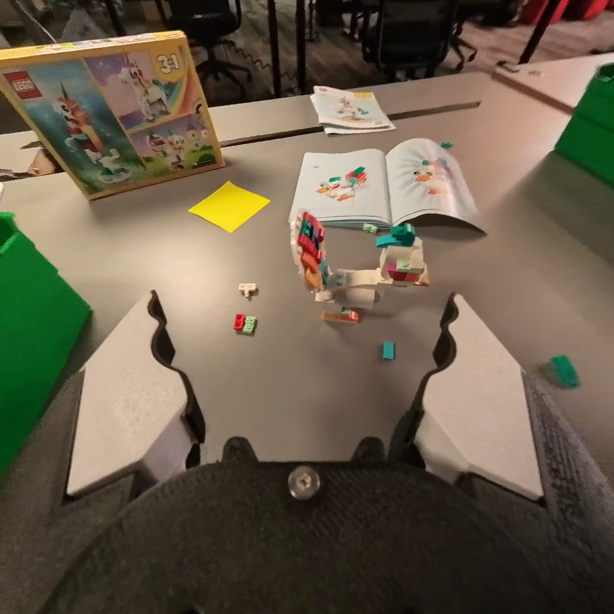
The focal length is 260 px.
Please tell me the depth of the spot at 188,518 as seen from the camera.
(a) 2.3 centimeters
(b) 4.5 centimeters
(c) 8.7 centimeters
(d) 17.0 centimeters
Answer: b
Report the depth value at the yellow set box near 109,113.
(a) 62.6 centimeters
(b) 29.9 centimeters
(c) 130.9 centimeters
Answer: b
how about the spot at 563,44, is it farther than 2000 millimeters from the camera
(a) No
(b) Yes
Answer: b
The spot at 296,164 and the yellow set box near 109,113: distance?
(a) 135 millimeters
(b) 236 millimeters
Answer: b
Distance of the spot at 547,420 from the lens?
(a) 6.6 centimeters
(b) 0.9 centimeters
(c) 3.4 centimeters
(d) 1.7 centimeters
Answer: a
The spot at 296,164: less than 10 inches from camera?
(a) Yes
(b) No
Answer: b
